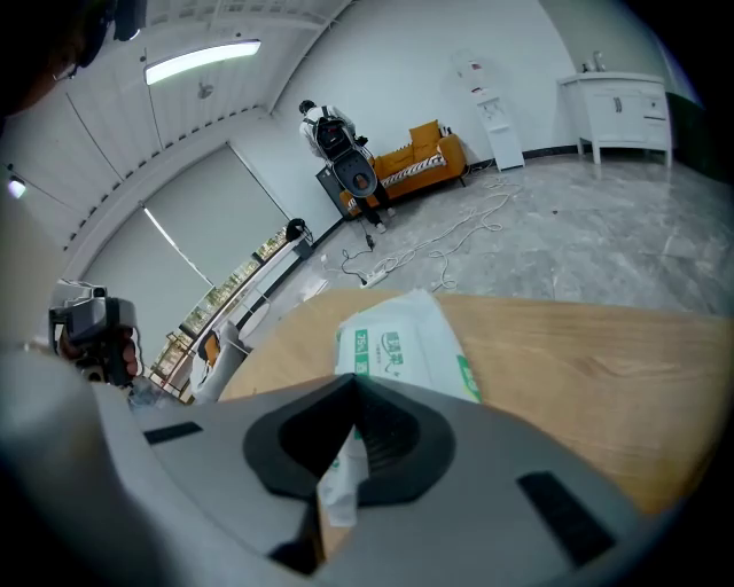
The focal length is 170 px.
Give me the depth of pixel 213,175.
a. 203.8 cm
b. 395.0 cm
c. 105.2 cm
a
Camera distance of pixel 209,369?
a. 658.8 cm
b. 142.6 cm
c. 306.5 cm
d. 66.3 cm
b
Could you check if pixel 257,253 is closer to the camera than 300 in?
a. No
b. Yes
b
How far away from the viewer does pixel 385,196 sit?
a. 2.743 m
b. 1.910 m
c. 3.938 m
b
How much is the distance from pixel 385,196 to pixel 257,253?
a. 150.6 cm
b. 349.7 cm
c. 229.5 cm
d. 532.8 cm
c
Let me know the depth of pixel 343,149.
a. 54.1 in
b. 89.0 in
a
